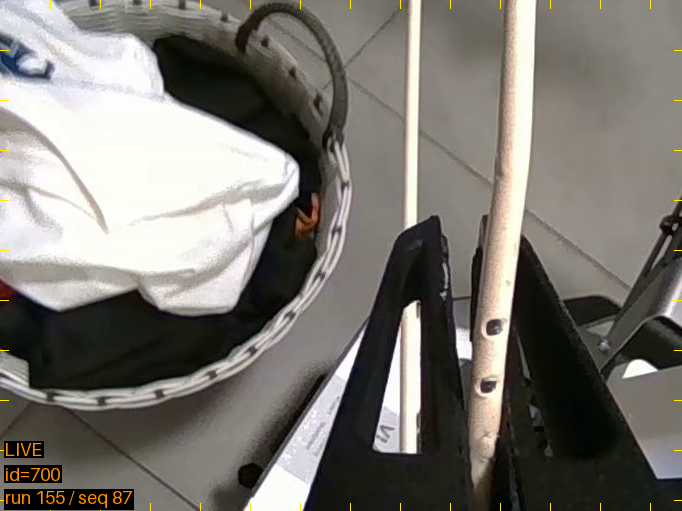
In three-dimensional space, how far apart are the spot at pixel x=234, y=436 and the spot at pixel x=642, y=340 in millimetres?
548mm
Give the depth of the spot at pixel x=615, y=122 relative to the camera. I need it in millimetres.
1125mm
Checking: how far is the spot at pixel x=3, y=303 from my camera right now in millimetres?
579mm
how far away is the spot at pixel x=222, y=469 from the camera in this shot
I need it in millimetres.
856mm
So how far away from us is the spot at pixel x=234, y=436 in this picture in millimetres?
870mm
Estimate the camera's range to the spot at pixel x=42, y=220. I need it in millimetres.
512mm
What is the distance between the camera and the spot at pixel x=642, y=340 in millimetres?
458mm
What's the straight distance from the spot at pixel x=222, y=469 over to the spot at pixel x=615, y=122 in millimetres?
790mm
